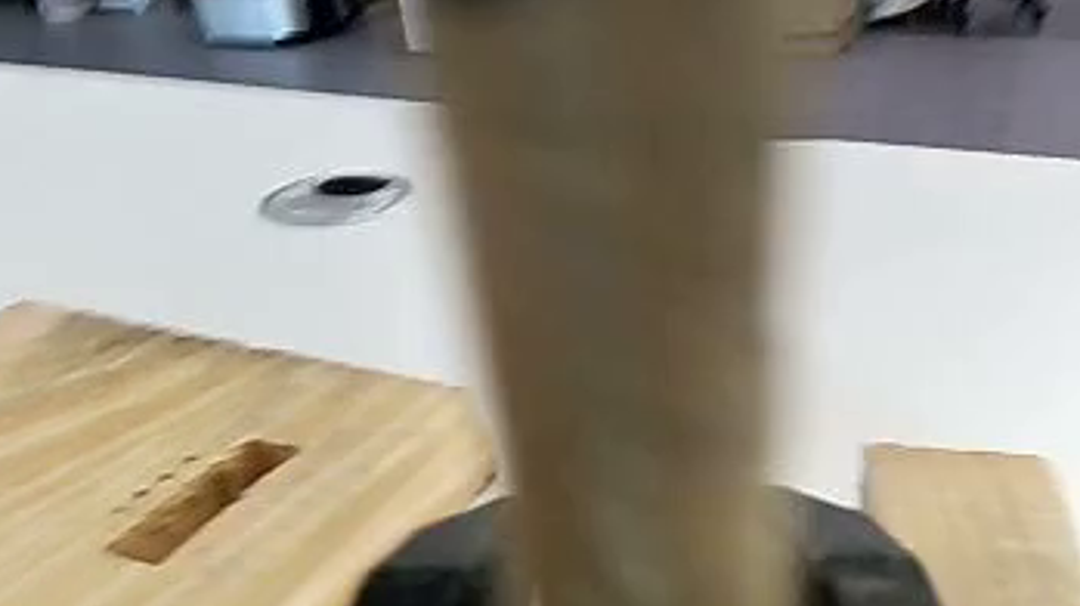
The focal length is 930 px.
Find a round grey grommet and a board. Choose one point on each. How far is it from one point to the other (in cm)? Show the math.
Round grey grommet: at (329, 199), depth ≈ 37.1 cm
Board: at (26, 567), depth ≈ 18.1 cm
Gap across the image ≈ 11.4 cm
Depth gap = 37.1 - 18.1 = 19.0 cm
Total distance = sqrt(gap across the image^2 + depth gap^2) = sqrt(11.4^2 + 19.0^2) = 22.2 cm
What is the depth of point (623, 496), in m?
0.066
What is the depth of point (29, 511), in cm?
19.4
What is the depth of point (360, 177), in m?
0.387
